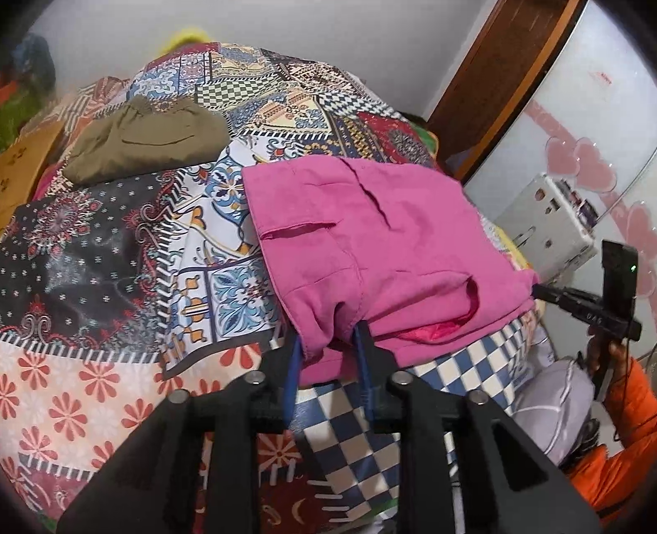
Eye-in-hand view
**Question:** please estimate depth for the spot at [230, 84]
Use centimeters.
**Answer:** The depth is 44.9 cm.

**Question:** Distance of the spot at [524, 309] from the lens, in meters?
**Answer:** 0.209 m.

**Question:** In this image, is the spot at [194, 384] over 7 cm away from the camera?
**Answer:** yes

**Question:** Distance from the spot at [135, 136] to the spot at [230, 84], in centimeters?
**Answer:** I'd say 31.4 cm.

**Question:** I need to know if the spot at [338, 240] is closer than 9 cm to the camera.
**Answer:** no

